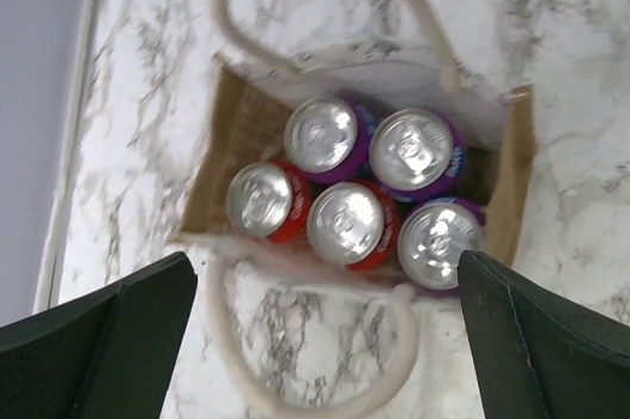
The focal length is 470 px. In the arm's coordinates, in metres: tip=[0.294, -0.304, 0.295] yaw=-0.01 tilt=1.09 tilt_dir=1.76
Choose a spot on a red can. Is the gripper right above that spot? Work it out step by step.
Red can: at (345, 225)
Going straight down, the gripper lands at: (426, 273)
Gap right in the picture ≈ -0.052 m
Gap up in the picture ≈ 0.032 m
Picture right, in the arm's axes = (cos(yaw), sin(yaw)) = (cos(-0.01), sin(-0.01)) = (1.000, -0.010)
Picture up, in the arm's axes = (-sin(yaw), cos(yaw)) = (0.010, 1.000)
Move = gap right * picture right + gap up * picture up = -0.052 * (1.000, -0.010) + 0.032 * (0.010, 1.000) = (-0.052, 0.033) m
New position = tip + move = (0.294, -0.304) + (-0.052, 0.033) = (0.242, -0.271) m
Length of the move = sqrt((-0.052)^2 + 0.033^2) = 0.062 m
Lined up (within 0.02 m)? 0.062 >= 0.02, so no
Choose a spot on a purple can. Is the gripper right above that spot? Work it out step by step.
Purple can: at (416, 149)
Going straight down, the gripper lands at: (426, 273)
Gap right in the picture ≈ -0.002 m
Gap up in the picture ≈ 0.080 m
Picture right, in the arm's axes = (cos(yaw), sin(yaw)) = (cos(-0.01), sin(-0.01)) = (1.000, -0.010)
Picture up, in the arm's axes = (-sin(yaw), cos(yaw)) = (0.010, 1.000)
Move = gap right * picture right + gap up * picture up = -0.002 * (1.000, -0.010) + 0.080 * (0.010, 1.000) = (-0.001, 0.080) m
New position = tip + move = (0.294, -0.304) + (-0.001, 0.080) = (0.293, -0.224) m
Length of the move = sqrt((-0.001)^2 + 0.080^2) = 0.080 m
Lined up (within 0.02 m)? 0.080 >= 0.02, so no
